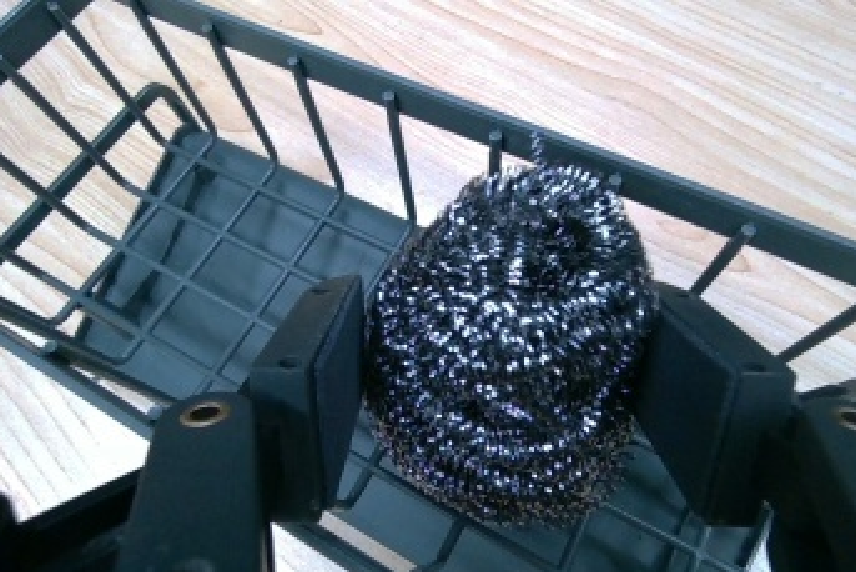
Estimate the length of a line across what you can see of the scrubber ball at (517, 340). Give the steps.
Real size ≈ 4.5 cm
Edge pixels: (372, 311), (631, 364)
Size in the image = √((631 − 372)² + (364 − 311)²) = 264 px
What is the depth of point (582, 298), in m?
0.083
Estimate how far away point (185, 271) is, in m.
0.189
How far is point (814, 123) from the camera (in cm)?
23.7
